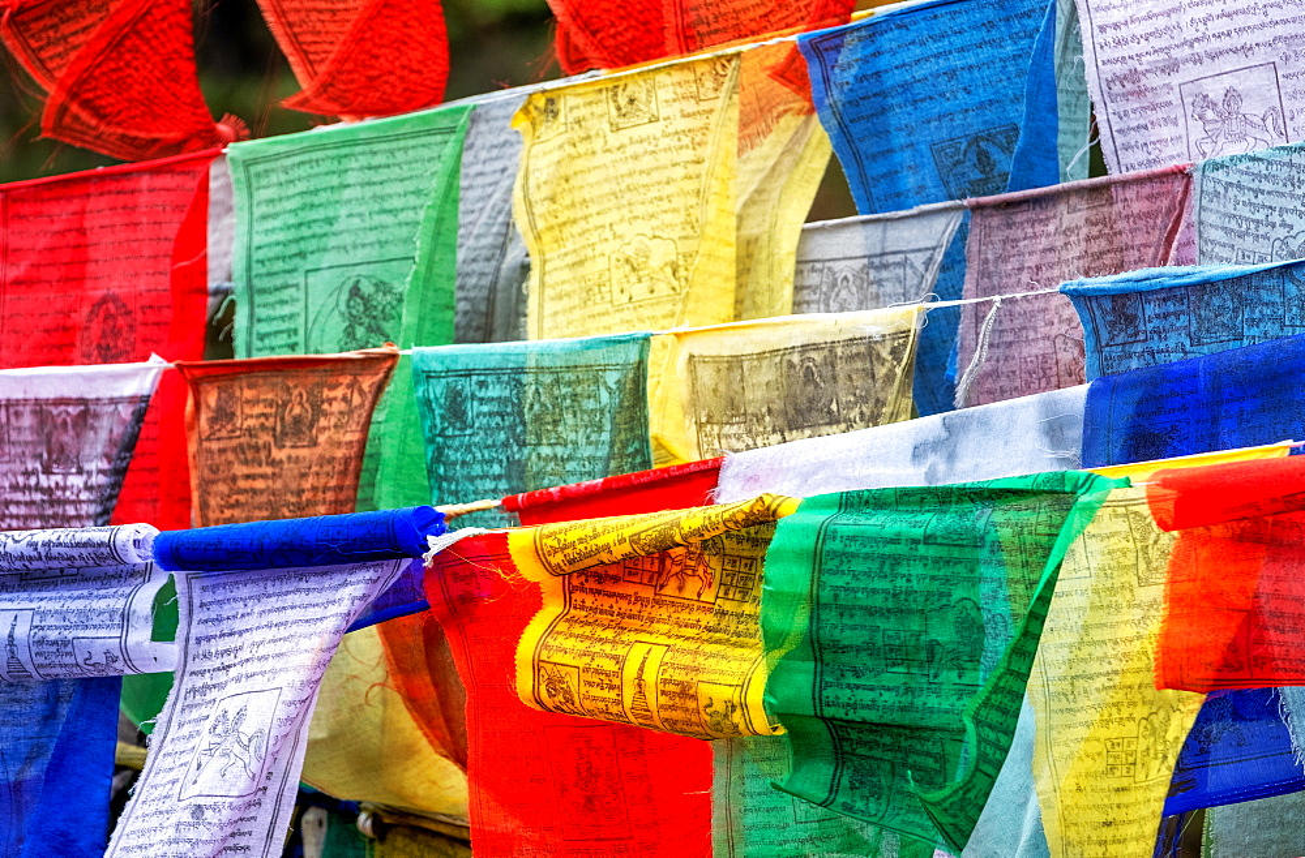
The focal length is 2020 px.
Between the yellow prayer flag at (x=1111, y=680) and the orange prayer flag at (x=281, y=432), which is nearer the lens?
Answer: the yellow prayer flag
Is the breadth of the orange prayer flag at (x=281, y=432) smaller than 10 cm?
Answer: no
So how long's the yellow prayer flag at (x=1111, y=680) in centimetres?
Answer: 31 cm
